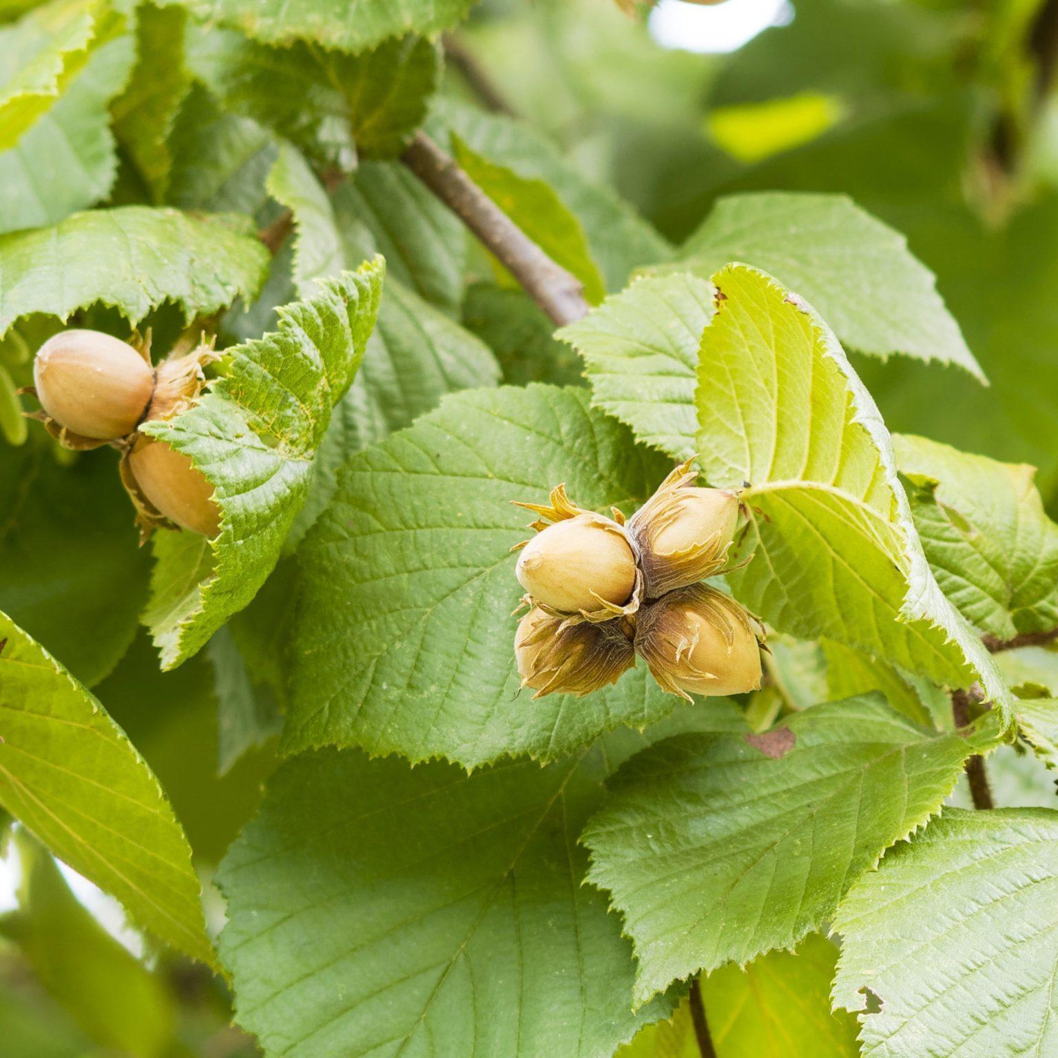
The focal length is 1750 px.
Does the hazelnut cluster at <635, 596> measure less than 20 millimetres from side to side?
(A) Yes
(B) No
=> B
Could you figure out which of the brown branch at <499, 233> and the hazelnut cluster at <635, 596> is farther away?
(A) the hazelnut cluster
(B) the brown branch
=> B
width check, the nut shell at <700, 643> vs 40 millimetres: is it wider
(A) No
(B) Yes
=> A
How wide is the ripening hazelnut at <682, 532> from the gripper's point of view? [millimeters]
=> 18 millimetres
